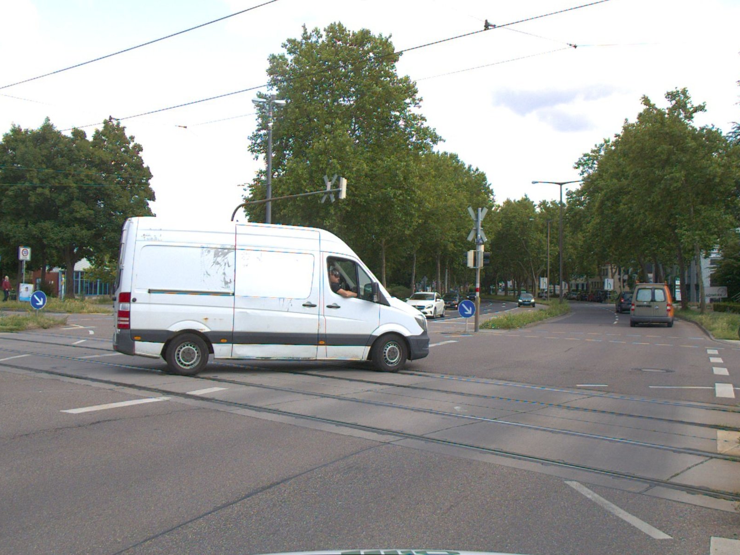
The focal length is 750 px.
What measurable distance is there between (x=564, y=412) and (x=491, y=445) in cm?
236

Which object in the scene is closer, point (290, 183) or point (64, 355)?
point (64, 355)

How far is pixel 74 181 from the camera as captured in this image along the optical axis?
50.4 metres

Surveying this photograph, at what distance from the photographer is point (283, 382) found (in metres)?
11.8

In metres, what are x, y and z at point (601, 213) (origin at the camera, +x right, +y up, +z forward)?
(20.41, 5.32, 65.92)

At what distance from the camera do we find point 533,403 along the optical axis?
10.1 metres

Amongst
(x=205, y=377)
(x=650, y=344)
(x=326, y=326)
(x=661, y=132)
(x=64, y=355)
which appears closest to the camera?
(x=205, y=377)

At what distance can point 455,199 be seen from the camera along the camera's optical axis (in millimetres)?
72842

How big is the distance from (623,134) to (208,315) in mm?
37930

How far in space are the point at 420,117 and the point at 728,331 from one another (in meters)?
29.2

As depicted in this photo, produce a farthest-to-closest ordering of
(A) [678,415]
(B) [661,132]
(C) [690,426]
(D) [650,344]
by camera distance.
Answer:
1. (B) [661,132]
2. (D) [650,344]
3. (A) [678,415]
4. (C) [690,426]

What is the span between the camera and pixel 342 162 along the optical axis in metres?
44.9

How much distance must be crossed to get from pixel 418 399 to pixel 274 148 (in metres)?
41.3

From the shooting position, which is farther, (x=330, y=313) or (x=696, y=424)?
(x=330, y=313)

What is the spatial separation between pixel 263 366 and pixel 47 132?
44.1 m

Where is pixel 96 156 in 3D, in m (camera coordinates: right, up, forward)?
(-19.30, 8.13, 52.40)

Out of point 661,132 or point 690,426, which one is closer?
point 690,426

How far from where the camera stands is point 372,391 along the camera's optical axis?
1098 centimetres

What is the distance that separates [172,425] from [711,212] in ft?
129

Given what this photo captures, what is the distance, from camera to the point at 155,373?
12715mm

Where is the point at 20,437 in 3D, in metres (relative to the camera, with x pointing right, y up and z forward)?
(-3.35, -1.46, 7.12)

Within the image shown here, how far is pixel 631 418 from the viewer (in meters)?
9.14

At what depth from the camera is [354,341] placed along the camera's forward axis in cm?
1347
